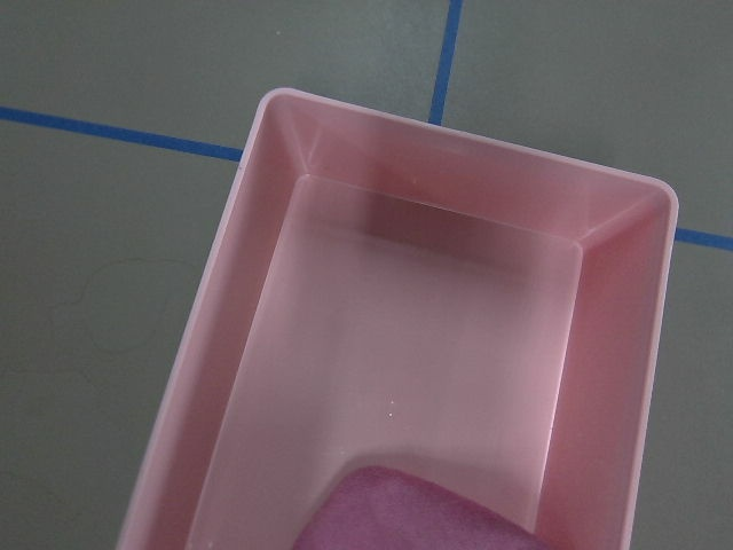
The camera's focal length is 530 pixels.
direct distance the surface at (50, 47)–the surface at (282, 22) (millimeters) = 187
the surface at (698, 461) range from camera (millimeters) = 370
depth reading for the surface at (647, 152) (millimeters) = 415
front-most of the surface at (640, 241), the surface at (282, 22) = surface at (640, 241)
distance the surface at (32, 355) to the surface at (647, 152) (millimeters) = 486
